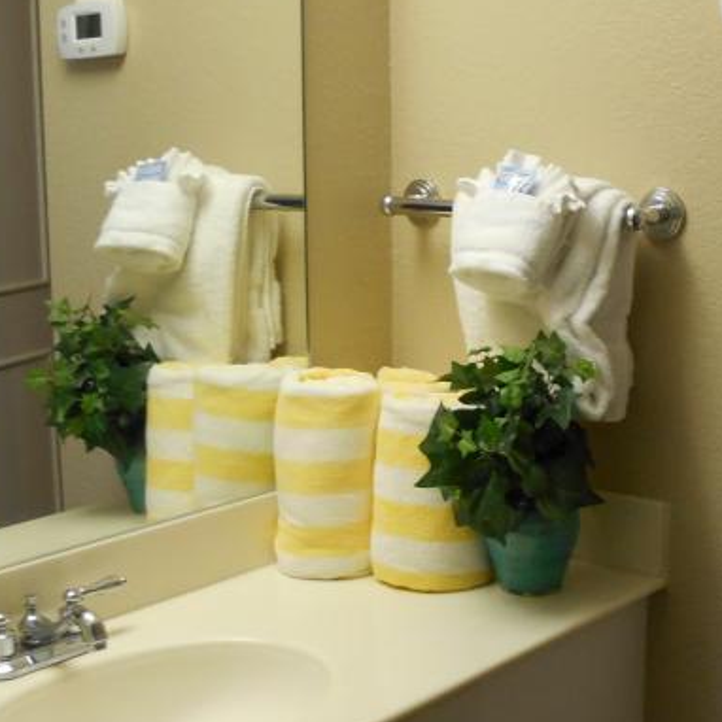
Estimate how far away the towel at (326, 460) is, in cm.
210.9
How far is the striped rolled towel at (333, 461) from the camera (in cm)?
210.9
